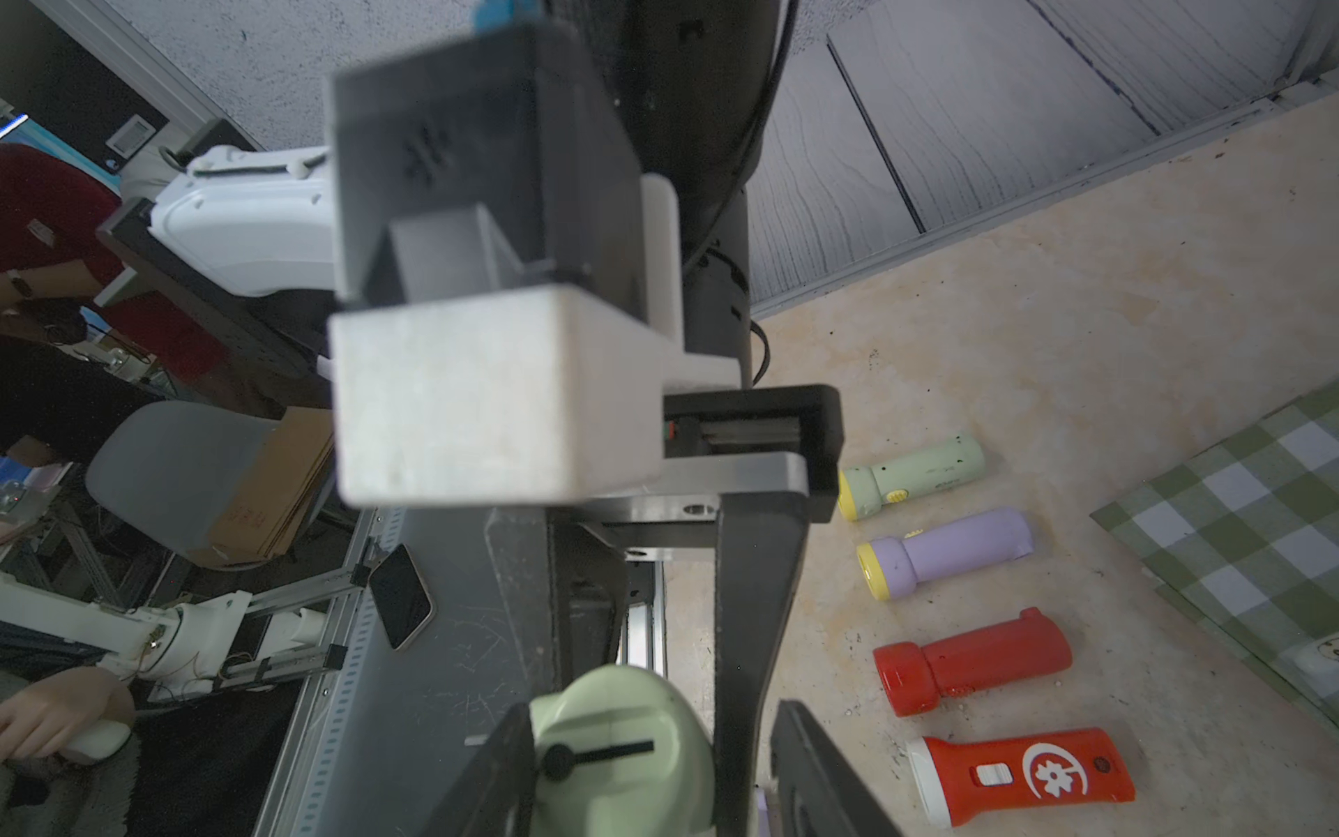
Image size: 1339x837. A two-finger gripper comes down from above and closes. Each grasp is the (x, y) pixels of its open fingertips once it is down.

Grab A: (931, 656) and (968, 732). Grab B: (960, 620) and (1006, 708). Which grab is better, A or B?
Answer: B

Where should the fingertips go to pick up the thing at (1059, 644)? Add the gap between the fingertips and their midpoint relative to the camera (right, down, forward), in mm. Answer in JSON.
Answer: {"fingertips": [[948, 626], [988, 710]], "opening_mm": 55, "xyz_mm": [226, 151, 345]}

